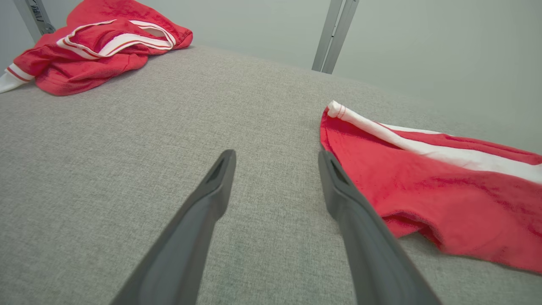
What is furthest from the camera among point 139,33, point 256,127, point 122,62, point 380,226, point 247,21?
point 247,21

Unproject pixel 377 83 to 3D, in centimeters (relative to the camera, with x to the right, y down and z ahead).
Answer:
(37.6, -21.9, 72.0)

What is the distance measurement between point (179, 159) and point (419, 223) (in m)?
0.217

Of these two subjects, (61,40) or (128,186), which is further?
(61,40)

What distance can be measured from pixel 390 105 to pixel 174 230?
0.360 meters

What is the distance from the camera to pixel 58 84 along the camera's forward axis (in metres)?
0.232

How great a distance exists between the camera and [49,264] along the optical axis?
0.127 metres

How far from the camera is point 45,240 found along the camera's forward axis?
134mm

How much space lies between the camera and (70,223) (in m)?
0.144

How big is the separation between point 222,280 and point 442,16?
0.821 metres

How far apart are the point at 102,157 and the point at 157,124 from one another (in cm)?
5.9

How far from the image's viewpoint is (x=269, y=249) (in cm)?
15.1

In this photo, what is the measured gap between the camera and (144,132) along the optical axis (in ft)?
0.686

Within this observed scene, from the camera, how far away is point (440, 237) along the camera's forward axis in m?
0.163

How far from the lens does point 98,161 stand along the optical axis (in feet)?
0.590

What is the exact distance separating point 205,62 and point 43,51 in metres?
0.203

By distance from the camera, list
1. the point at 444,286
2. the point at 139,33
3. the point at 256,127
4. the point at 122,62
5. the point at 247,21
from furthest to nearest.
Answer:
the point at 247,21 > the point at 139,33 > the point at 122,62 > the point at 256,127 > the point at 444,286

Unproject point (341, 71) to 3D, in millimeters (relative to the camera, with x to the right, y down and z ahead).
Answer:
(248, -256, 713)

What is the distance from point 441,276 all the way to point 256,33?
0.723 metres

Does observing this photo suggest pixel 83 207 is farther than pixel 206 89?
No

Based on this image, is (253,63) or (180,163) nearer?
(180,163)

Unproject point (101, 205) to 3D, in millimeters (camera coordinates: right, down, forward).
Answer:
(-130, 46, 155)

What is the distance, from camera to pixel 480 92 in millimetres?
688
